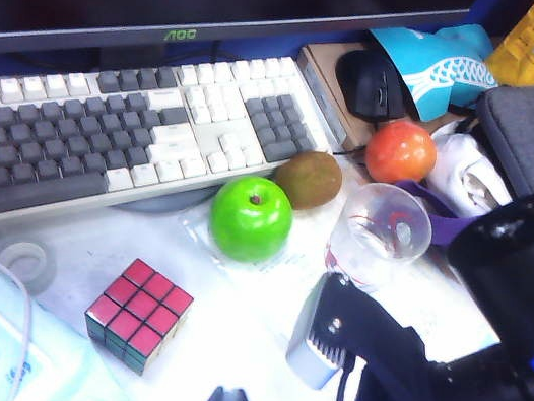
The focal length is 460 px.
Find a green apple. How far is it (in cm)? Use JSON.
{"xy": [251, 214], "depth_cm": 40.6}
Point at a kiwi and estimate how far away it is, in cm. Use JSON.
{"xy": [310, 178], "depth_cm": 46.2}
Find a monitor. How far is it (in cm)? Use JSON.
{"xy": [14, 8], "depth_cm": 28.0}
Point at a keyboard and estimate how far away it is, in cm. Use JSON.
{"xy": [35, 145], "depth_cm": 40.8}
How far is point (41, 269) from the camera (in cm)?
39.1
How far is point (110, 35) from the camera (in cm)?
32.7
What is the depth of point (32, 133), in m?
0.42
